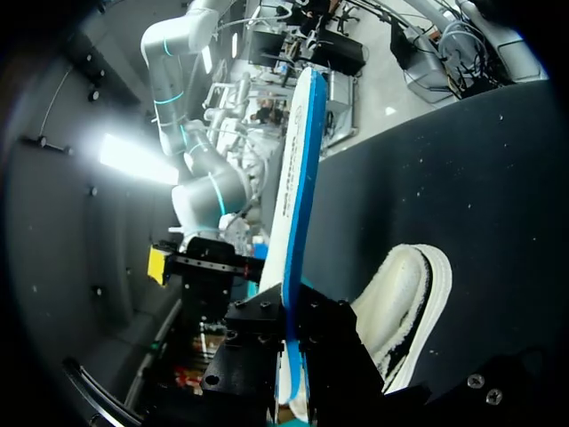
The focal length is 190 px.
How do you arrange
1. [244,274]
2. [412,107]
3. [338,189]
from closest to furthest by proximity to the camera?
[244,274] < [338,189] < [412,107]

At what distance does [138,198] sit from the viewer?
100.29 inches

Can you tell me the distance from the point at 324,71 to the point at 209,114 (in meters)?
1.398

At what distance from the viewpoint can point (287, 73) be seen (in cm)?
173.2

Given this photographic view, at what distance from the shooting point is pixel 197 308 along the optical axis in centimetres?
20.0

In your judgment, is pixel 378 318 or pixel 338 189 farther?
pixel 338 189

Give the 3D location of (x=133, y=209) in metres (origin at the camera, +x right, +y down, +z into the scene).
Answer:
(-2.735, -0.166, 2.448)

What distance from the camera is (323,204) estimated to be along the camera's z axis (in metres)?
0.491

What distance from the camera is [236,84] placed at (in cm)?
147.7

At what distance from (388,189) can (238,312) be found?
25.8cm

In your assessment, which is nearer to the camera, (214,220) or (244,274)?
(244,274)

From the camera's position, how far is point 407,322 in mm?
121

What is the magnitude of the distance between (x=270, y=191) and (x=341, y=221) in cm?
126.8

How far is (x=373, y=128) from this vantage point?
1.340 metres

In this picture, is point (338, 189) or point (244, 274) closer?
point (244, 274)

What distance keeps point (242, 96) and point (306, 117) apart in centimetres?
180.6

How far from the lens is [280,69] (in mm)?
1776

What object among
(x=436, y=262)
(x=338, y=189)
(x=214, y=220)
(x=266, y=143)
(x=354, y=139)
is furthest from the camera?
(x=266, y=143)

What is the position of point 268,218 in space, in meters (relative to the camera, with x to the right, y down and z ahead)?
(-0.170, -0.005, 1.516)

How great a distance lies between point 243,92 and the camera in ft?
4.705

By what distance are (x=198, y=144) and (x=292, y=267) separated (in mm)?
463

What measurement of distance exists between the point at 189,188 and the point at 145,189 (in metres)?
3.496

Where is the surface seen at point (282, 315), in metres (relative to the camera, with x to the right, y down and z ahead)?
(-0.004, 0.046, 0.081)
